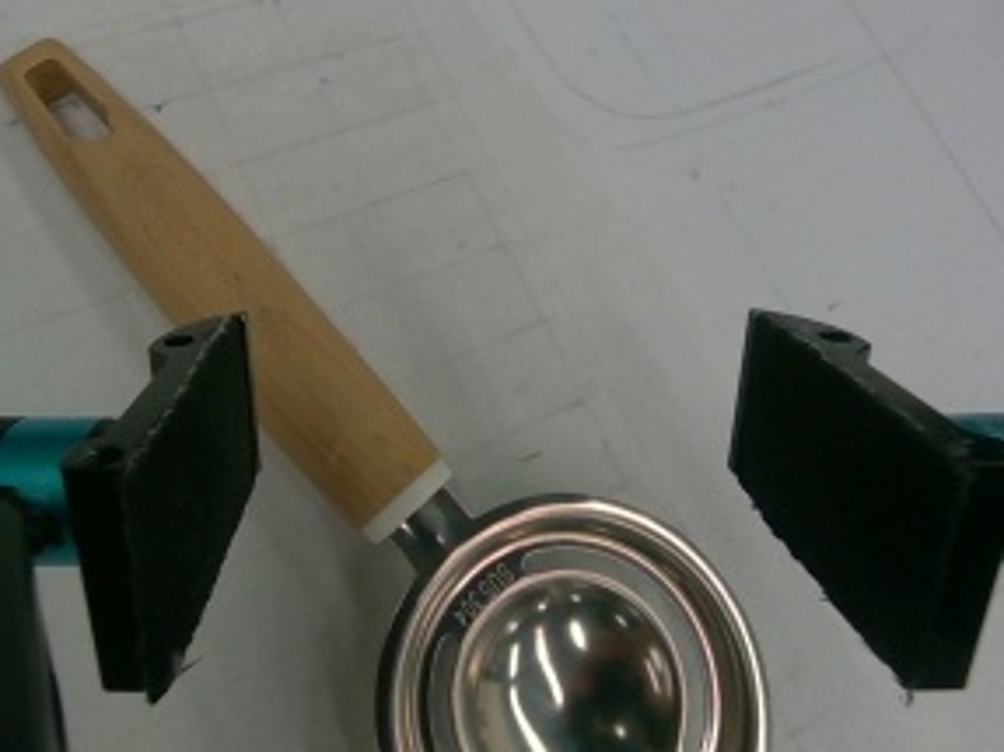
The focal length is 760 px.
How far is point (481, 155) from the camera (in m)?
0.178
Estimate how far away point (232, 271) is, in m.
0.140
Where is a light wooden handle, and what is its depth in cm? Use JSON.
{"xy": [201, 264], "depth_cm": 14.0}
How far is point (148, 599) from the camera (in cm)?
7.2
